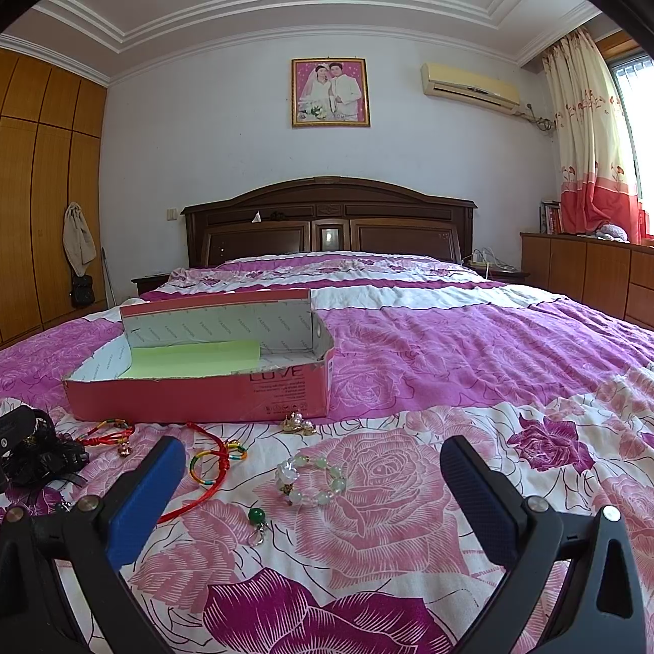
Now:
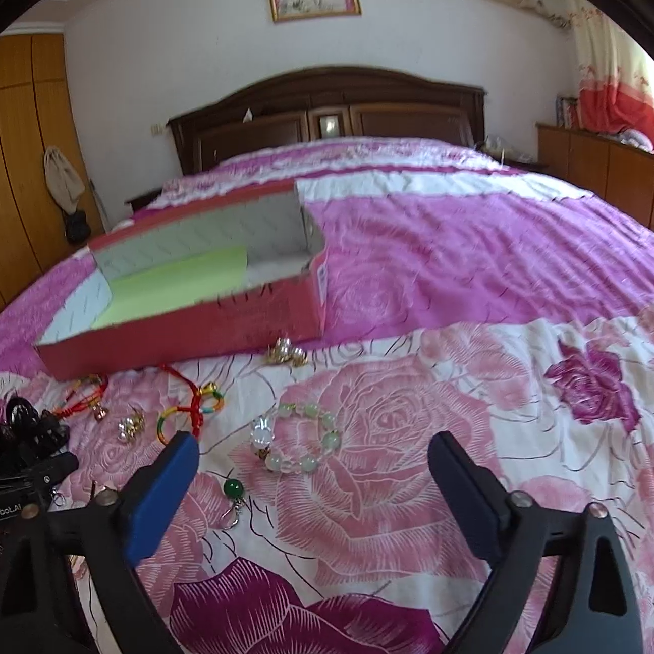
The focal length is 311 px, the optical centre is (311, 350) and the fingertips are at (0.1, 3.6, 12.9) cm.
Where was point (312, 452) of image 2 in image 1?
[323, 492]
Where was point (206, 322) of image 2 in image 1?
[236, 391]
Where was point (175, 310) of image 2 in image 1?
[211, 376]
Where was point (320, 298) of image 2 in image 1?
[327, 386]
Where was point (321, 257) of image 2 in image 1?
[330, 352]
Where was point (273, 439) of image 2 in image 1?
[297, 477]
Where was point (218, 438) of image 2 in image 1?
[243, 479]
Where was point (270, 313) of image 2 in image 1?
[289, 391]
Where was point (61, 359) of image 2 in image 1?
[87, 398]
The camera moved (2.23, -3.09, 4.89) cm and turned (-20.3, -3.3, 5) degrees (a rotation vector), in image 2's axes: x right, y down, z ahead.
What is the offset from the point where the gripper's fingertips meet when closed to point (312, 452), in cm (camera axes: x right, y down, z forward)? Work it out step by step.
Match in image 1: (323, 492)
Lens distortion: too large to triangulate
Depth ≈ 14.5 cm
Right of the camera ≈ 0.1 cm
Down from the camera ≈ 4.9 cm
From the fingertips = (right, down, depth) − fingertips = (0.1, 4.9, 14.5) − (0.1, 3.6, 12.9) = (0.0, 1.3, 1.6) cm
Between the fingers? maybe
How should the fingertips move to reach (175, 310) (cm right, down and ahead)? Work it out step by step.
Match in image 1: (211, 376)
Lens distortion: too large to triangulate
Depth ≈ 18.9 cm
Right of the camera ≈ -8.9 cm
Down from the camera ≈ -2.6 cm
From the fingertips = (right, down, depth) − fingertips = (-8.9, -2.6, 18.9) − (0.1, 3.6, 12.9) = (-9.0, -6.2, 6.0) cm
Between the fingers? no
